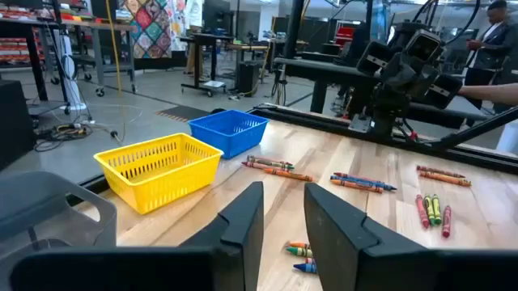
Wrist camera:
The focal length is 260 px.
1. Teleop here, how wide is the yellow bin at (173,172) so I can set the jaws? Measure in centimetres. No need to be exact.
15 centimetres
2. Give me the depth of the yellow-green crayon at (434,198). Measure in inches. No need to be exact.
18 inches
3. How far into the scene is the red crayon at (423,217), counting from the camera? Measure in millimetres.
397 millimetres
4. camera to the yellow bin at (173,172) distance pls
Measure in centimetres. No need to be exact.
35 centimetres
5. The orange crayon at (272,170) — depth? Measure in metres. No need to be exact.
0.49 metres
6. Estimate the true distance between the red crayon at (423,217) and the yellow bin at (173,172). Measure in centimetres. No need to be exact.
37 centimetres
